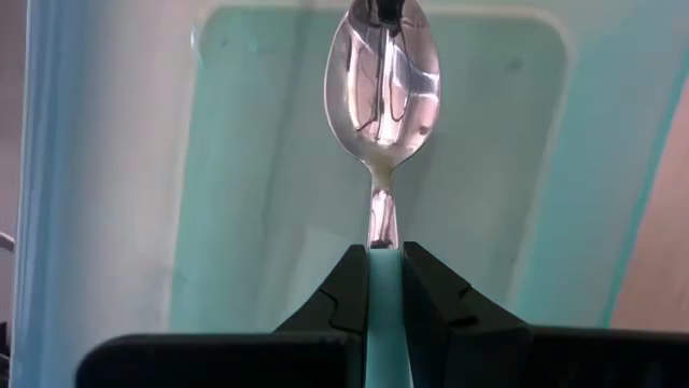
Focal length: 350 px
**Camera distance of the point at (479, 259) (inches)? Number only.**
5.4

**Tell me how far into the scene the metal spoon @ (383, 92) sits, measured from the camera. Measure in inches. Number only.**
4.2

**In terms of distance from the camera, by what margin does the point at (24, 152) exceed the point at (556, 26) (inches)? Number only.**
4.1

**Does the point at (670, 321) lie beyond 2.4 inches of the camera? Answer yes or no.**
Yes.

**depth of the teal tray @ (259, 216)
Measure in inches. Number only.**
6.7

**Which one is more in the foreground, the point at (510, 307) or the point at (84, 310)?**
point at (510, 307)

